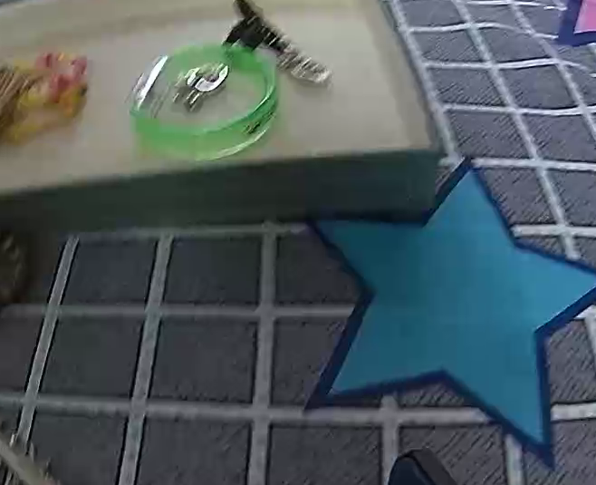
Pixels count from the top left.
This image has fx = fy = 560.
> Please tell me the depth of point <76, 416> as seen from the camera. Use millimeters.
179 mm
> Estimate the distance between the camera and point <356, 208>. Use millimeters.
226 mm
> Estimate how far from the lens point <349, 430> is. Use millimeters.
175 mm
